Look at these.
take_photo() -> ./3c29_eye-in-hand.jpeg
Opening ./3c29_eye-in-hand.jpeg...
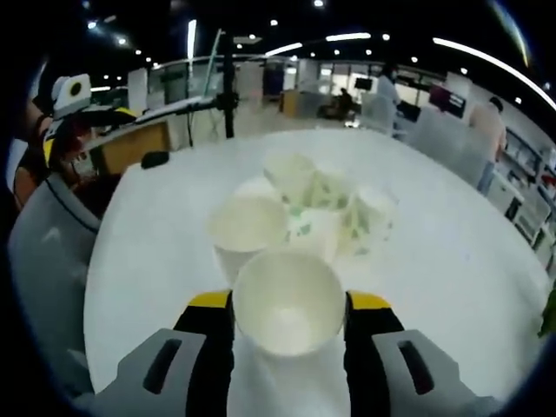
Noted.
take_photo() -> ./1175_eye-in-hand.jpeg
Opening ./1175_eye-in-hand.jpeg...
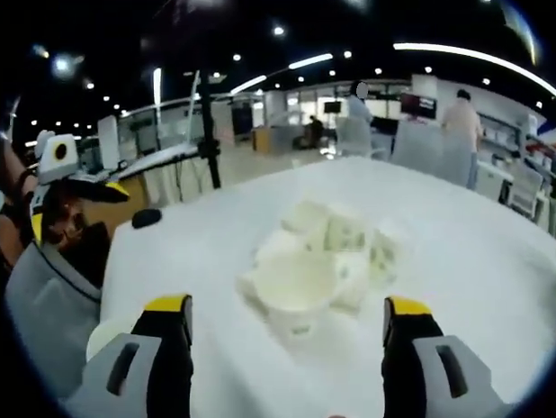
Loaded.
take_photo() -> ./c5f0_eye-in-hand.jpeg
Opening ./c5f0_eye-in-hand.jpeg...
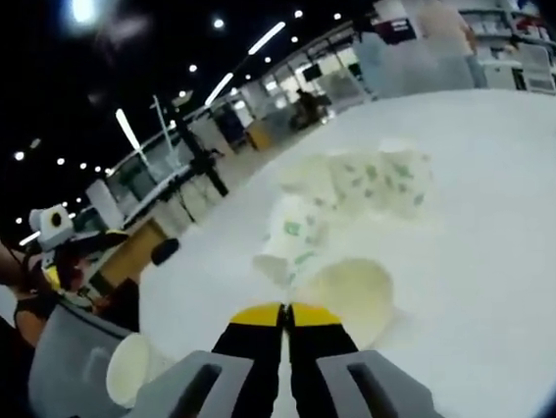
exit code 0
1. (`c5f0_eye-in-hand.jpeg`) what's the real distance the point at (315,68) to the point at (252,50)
~155.1 cm
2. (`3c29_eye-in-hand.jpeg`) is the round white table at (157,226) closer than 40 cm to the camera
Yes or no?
Yes
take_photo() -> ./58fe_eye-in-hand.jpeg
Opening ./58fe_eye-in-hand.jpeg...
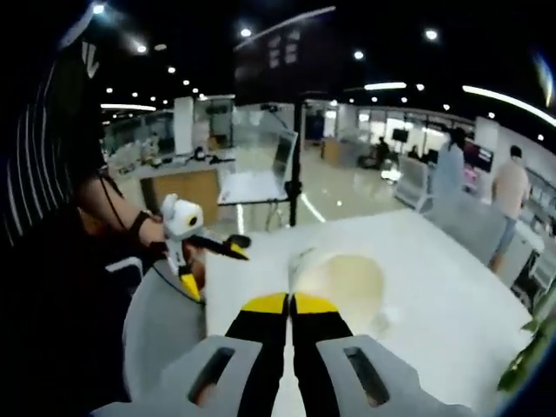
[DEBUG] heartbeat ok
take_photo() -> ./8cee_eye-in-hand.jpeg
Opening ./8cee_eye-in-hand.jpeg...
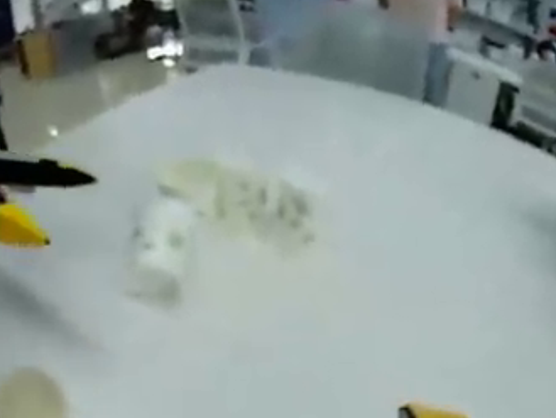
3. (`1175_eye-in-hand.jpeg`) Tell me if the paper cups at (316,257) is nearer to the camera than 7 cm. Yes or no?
No
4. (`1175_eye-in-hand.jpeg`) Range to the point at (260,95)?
About 534.6 cm.
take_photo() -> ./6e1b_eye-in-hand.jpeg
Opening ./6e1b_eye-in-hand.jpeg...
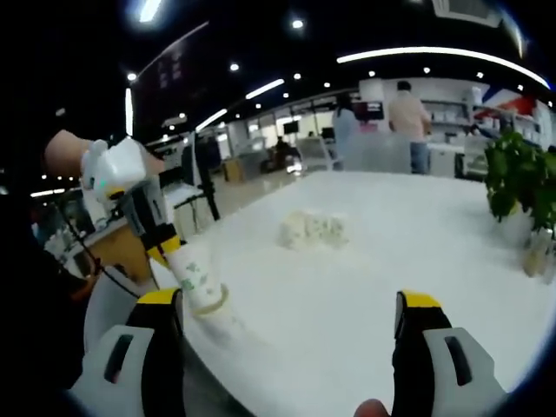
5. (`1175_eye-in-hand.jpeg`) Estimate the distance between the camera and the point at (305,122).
I'd estimate 536.7 cm.
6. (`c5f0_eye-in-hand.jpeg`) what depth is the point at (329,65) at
The point at (329,65) sits about 471.5 cm away.
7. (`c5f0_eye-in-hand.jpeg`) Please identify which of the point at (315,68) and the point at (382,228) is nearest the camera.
The point at (382,228) is nearer.
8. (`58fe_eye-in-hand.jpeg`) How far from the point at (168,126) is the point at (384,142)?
Just about 699.9 cm.
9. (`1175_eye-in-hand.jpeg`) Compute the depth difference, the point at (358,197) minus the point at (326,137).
Something like -482.2 cm.
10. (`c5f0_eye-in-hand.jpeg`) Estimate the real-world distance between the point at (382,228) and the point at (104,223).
The distance is about 660.0 cm.
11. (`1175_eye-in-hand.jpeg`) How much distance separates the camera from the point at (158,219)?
Somewhere near 44.5 cm.
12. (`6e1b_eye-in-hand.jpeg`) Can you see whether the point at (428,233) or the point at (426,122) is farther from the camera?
The point at (426,122) sits farther back.
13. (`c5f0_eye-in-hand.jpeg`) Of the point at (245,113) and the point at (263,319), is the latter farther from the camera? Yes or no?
No
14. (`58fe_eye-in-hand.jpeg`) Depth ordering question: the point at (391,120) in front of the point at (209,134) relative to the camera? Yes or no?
Yes
